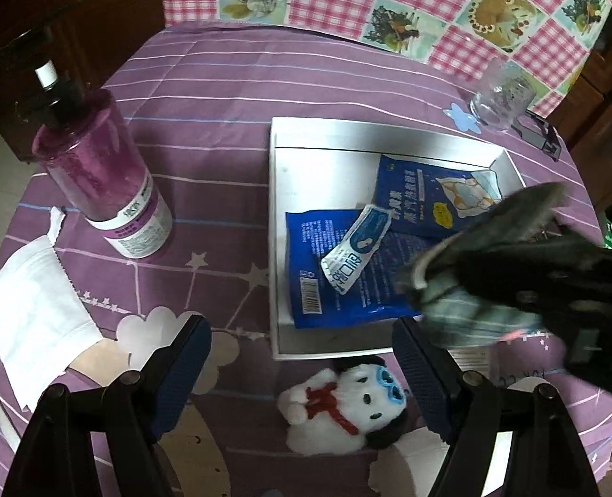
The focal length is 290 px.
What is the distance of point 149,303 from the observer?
19.4cm

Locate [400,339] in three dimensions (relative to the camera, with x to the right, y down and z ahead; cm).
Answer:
(3.8, 3.7, 10.7)

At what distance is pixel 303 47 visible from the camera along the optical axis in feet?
1.198

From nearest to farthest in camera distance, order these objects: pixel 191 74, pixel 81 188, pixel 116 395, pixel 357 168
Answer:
pixel 116 395 < pixel 81 188 < pixel 357 168 < pixel 191 74

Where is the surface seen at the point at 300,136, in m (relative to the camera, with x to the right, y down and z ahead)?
(-0.005, -0.104, 0.254)

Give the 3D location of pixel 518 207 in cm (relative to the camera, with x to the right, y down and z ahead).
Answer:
(8.2, -1.5, 8.8)

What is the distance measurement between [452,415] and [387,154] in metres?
0.261

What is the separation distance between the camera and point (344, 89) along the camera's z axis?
32.6 cm

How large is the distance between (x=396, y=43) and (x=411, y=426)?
0.522 m

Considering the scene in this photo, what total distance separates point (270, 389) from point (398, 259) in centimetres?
13.0

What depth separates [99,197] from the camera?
13.0cm

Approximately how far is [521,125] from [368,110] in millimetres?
279

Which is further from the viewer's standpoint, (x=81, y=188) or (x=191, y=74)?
(x=191, y=74)

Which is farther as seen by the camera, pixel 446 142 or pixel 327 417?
pixel 446 142

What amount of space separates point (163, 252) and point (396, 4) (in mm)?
452

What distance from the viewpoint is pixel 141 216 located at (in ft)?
0.543

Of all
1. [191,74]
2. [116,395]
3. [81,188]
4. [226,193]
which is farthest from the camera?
[191,74]

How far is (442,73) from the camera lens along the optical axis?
1.271ft

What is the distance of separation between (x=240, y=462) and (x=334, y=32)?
0.558 metres

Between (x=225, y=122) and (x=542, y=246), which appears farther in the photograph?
(x=225, y=122)

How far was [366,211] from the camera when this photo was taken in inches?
8.95

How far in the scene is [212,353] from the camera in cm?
18.5

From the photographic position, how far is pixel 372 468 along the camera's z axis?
15.8 centimetres
